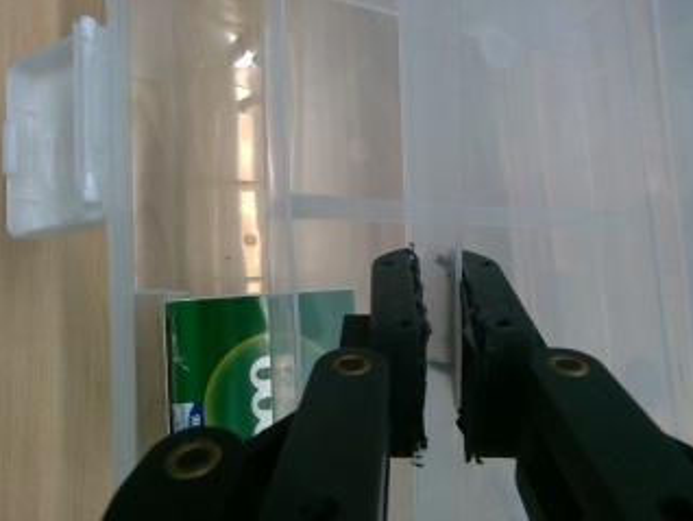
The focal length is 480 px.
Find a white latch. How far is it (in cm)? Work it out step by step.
Position in the image: (55, 129)
Endpoints: (56, 46), (56, 232)
Size in pixels = 232 − 46 = 186 px
Physical size ≈ 7.0 cm
Distance from the camera = focal length × physical size ÷ size in pixels = 480 × 7.0 ÷ 186 = 18.1 cm
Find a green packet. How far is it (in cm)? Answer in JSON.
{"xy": [219, 345], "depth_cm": 17.3}
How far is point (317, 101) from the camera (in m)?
0.248
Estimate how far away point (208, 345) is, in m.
0.172
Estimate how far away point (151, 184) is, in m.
0.245
